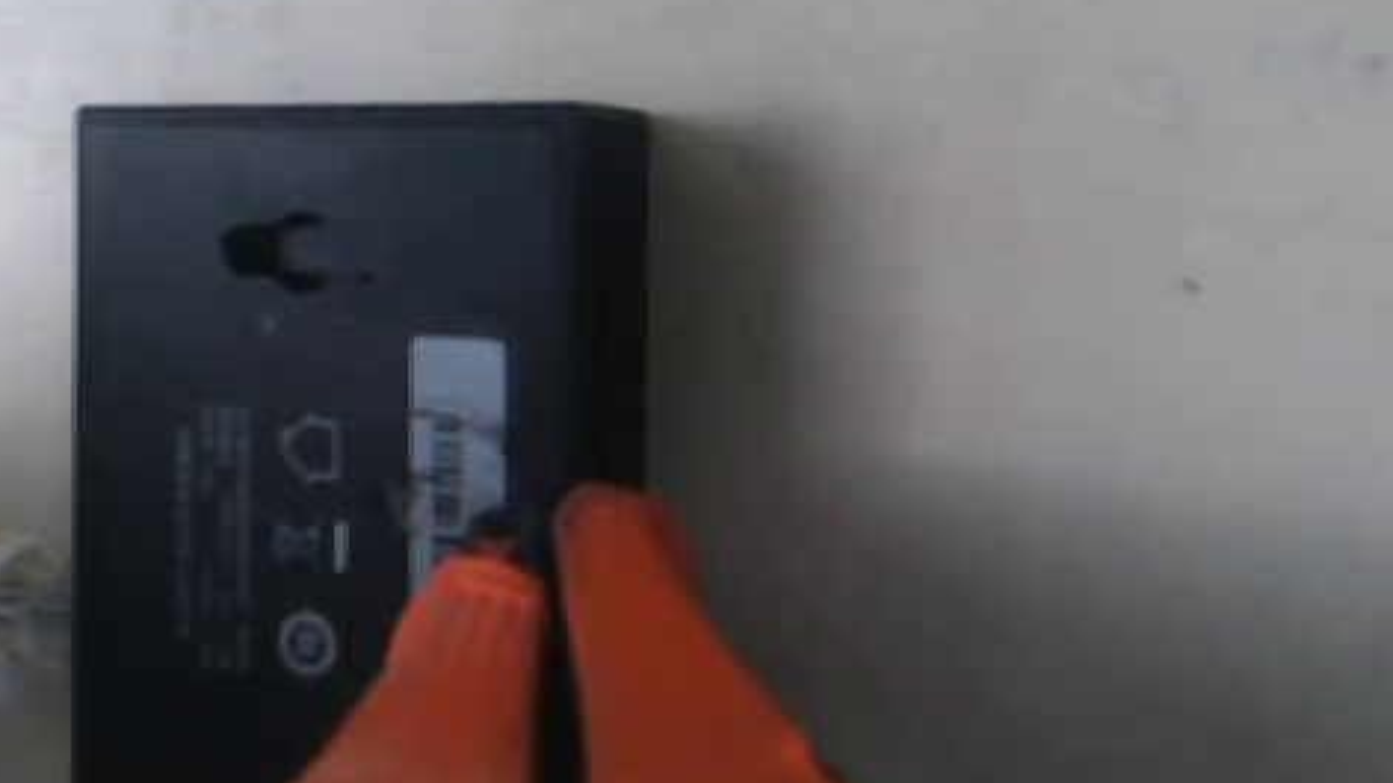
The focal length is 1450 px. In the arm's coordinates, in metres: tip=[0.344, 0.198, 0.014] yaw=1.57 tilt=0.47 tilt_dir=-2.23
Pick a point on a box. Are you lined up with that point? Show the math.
Box: at (279, 471)
Spot straight below the gripper: (651, 554)
Gap right in the picture ≈ -0.027 m
Gap up in the picture ≈ 0.011 m
Picture right, in the arm's axes = (cos(yaw), sin(yaw)) = (cos(1.57), sin(1.57)) = (0.001, 1.000)
Picture up, in the arm's axes = (-sin(yaw), cos(yaw)) = (-1.000, 0.001)
Move = gap right × picture right + gap up × picture up = -0.027 × (0.001, 1.000) + 0.011 × (-1.000, 0.001) = (-0.011, -0.027) m
Goal = tip + move = (0.344, 0.198) + (-0.011, -0.027) = (0.333, 0.171) m
Distance to move = √((-0.011)² + (-0.027)²) = 0.029 m
Lined up (within 0.02 m)? 0.029 ≥ 0.02, so no
